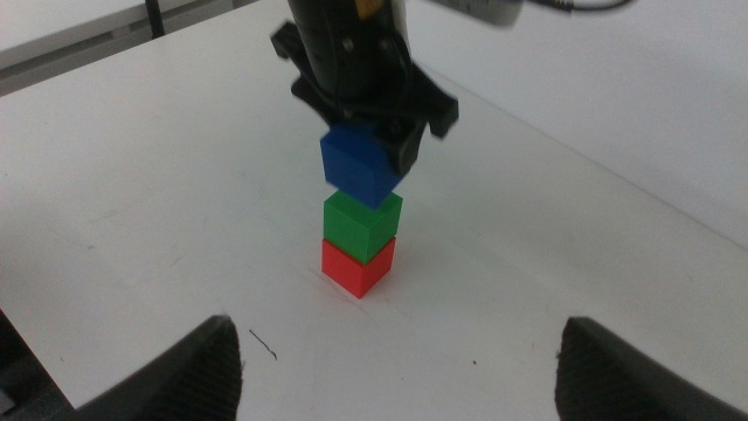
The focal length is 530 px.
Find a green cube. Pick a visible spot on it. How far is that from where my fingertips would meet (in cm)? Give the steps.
Where the fingertips would meet: pixel (398, 355), depth ~ 11.9 cm
Green cube: pixel (359, 227), depth ~ 44.5 cm
Forward = object depth - fingertip depth = 44.5 - 11.9 = 32.6 cm
Right of the fingertips ~ -1.3 cm
Down from the fingertips ~ -2.0 cm
Total distance = sqrt(forward**2 + right**2 + down**2) = sqrt(32.6**2 + (-1.3)**2 + (-2.0)**2) = 32.7 cm
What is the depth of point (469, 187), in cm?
62.6
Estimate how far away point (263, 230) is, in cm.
55.0
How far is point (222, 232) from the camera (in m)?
0.544
